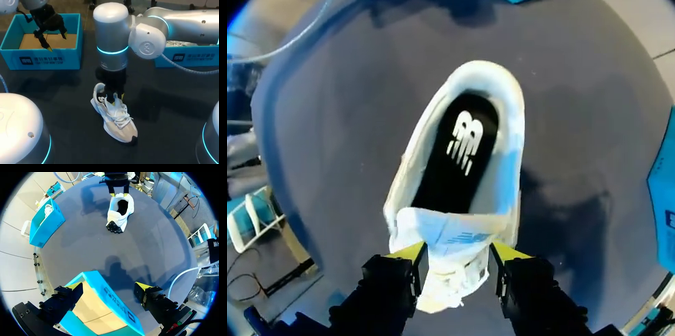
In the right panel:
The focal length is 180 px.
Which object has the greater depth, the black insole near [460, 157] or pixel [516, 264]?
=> The black insole near [460, 157].
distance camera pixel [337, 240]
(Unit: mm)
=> 247 mm.
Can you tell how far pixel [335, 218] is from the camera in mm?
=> 244 mm.
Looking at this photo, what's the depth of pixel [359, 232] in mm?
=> 239 mm.
